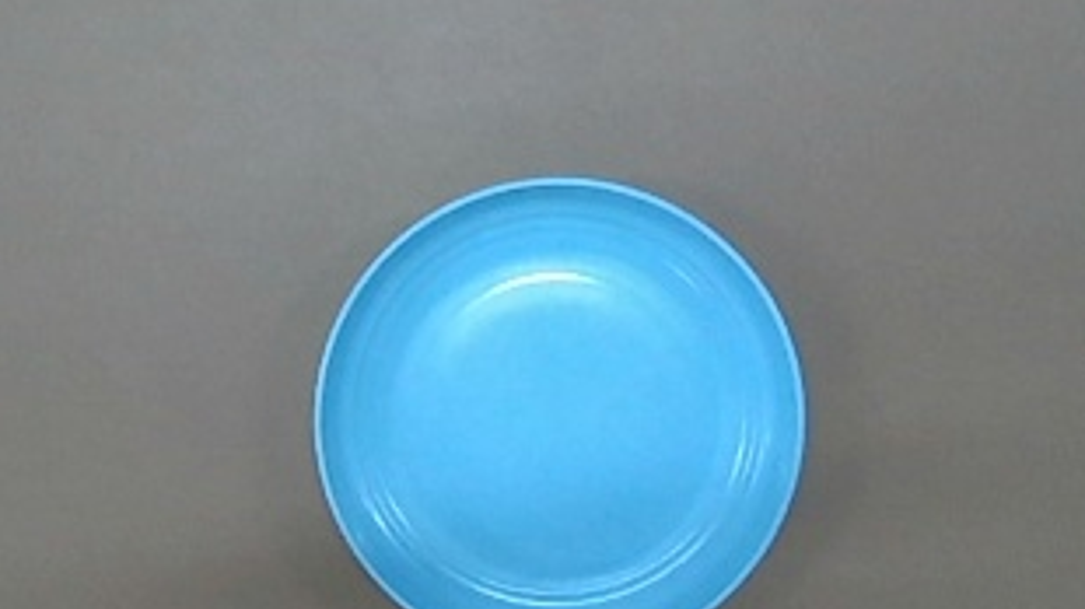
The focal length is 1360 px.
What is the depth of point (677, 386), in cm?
56.2
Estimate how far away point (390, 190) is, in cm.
56.7
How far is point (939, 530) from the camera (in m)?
0.57
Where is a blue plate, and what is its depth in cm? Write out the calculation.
Location: (558, 404)
Endpoints: (389, 592), (730, 250)
Apparent size = sqrt((730 - 389)^2 + (592 - 250)^2) = 483 px
True size ≈ 19.6 cm
Distance = focal length * true size / apparent size = 1360 * 19.6 / 483 = 55.2 cm
